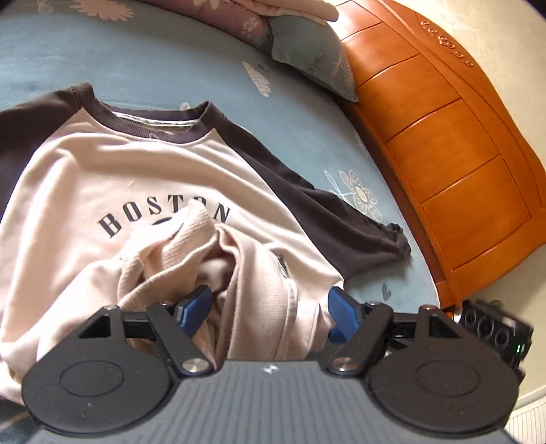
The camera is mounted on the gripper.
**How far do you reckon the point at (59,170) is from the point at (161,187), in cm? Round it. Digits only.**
10

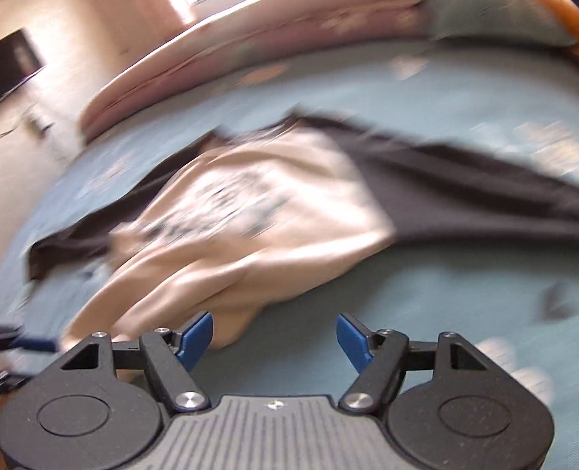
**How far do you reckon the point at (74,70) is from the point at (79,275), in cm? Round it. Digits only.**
218

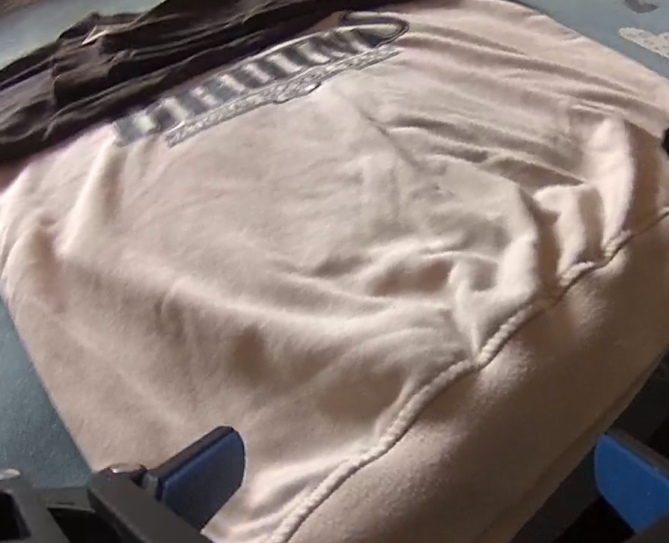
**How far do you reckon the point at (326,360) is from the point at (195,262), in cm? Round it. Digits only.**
9

